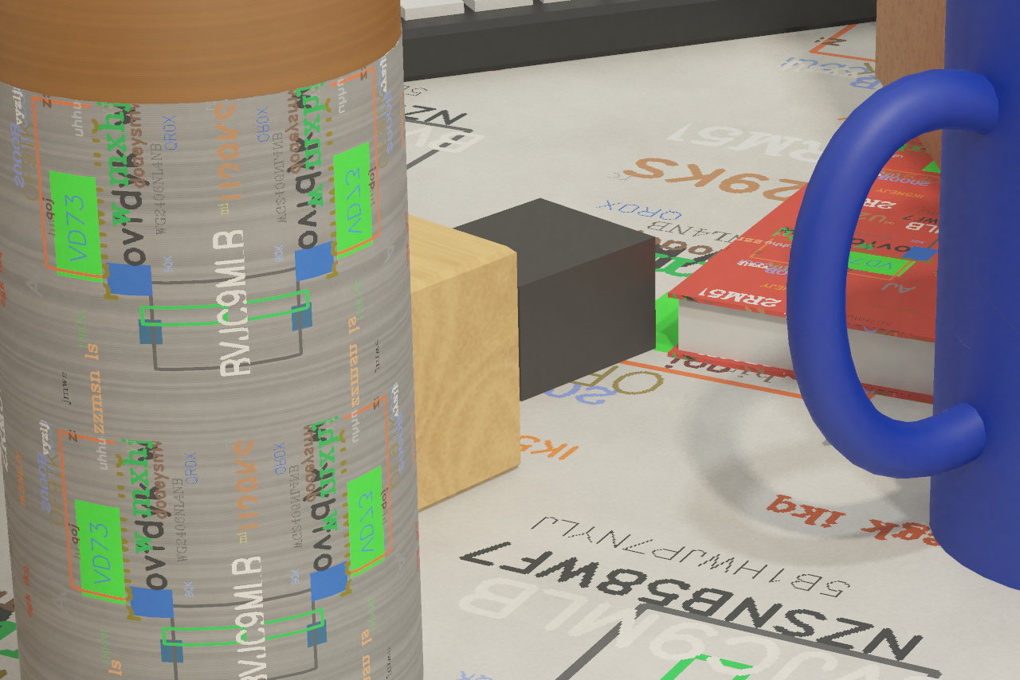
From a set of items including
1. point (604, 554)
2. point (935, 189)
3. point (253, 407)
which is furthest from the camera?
point (935, 189)

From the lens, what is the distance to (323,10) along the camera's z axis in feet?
1.47

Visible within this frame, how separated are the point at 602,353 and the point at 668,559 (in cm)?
8.8

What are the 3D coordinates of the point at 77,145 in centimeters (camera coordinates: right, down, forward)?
(-5.9, -2.7, 44.8)

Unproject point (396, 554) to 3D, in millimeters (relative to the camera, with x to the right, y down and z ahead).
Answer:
(-17, 32, 489)

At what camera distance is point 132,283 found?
1.487 ft

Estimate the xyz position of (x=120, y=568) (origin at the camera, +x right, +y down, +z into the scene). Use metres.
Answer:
(-0.056, 0.033, 0.472)

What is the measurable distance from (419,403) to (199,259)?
0.472ft

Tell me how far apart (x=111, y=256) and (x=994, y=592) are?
0.617 feet

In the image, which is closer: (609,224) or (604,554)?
(604,554)

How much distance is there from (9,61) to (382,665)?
4.27 inches

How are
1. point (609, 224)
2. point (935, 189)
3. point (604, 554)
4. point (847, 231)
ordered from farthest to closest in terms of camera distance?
point (935, 189)
point (609, 224)
point (604, 554)
point (847, 231)

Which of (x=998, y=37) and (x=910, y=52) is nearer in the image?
(x=998, y=37)

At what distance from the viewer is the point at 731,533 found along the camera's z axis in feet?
1.93

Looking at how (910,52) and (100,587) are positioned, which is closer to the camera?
(100,587)

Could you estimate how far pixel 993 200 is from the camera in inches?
21.49

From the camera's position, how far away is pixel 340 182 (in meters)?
0.46

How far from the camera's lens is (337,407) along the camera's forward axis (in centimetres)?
46.9

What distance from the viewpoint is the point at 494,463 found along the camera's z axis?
611mm

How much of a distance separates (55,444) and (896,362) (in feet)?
0.74

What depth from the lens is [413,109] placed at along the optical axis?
0.82 m

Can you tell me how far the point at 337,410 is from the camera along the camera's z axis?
469 mm

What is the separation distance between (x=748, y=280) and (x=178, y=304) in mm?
233
